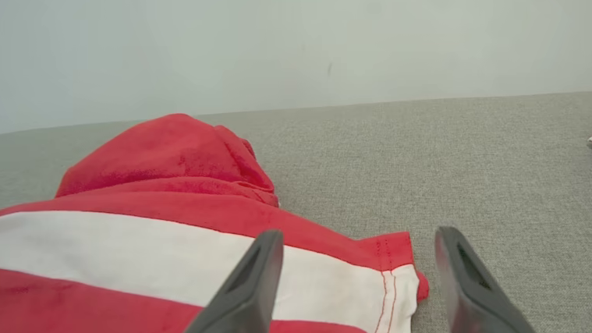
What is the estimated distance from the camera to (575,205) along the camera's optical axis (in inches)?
8.27

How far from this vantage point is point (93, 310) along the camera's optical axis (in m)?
0.176

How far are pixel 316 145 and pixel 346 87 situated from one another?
0.293 m

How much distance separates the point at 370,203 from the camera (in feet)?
0.831

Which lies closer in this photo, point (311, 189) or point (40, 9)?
point (311, 189)

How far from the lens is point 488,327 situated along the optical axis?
68mm

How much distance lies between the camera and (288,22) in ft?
1.966

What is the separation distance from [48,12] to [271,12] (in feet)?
1.171

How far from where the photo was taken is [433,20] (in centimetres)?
53.9

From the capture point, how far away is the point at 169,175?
0.227 m

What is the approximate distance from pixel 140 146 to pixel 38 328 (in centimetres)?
10.6

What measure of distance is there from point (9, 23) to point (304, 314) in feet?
2.550

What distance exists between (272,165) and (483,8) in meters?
0.390

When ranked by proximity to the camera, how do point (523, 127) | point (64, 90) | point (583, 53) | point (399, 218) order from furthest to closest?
point (64, 90), point (583, 53), point (523, 127), point (399, 218)

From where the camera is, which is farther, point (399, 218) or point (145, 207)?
point (399, 218)

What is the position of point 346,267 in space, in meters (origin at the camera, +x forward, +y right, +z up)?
(0.178, 0.024, -0.048)

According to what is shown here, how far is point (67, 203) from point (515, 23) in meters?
0.547

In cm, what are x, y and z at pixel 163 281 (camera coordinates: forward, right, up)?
(17.6, -5.8, -5.1)

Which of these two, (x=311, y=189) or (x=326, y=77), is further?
(x=326, y=77)

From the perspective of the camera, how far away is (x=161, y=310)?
0.169 meters

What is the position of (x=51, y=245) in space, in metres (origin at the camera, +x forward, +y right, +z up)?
(0.200, -0.114, -0.038)

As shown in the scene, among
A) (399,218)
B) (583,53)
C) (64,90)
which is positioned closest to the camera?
(399,218)

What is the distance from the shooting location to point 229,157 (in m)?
0.234
